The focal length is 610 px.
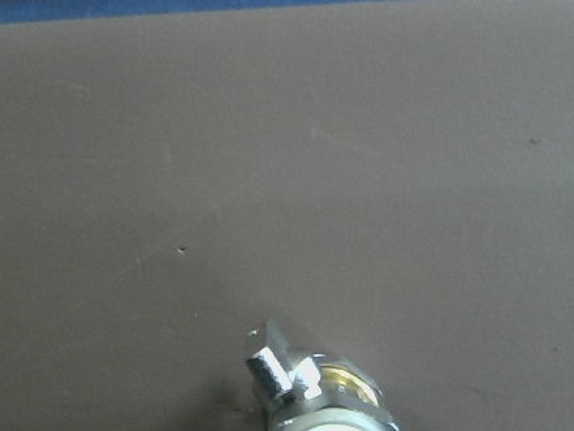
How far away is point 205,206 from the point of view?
236 mm

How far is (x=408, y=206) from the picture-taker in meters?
0.24

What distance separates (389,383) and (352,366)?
1.6 cm

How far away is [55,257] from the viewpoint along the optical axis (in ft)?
0.77

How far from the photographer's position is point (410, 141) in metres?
0.24

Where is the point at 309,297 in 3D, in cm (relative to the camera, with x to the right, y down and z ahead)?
(0.9, 3.2, 23.7)

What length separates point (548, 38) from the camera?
0.781ft

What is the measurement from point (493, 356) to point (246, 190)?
11.6 cm

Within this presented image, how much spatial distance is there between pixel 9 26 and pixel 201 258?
118 millimetres

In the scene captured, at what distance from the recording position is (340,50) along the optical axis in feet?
0.78

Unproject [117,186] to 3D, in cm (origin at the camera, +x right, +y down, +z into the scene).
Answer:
(-6.6, -1.1, 23.6)

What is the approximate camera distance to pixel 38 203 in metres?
0.23

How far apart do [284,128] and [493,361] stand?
122 mm

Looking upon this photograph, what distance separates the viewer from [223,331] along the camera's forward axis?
0.775 feet

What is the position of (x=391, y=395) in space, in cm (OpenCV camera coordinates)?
(4.0, 6.9, 23.7)

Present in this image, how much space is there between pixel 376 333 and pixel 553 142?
10.3cm

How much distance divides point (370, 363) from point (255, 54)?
5.08 inches

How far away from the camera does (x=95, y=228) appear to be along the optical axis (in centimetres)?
23.6
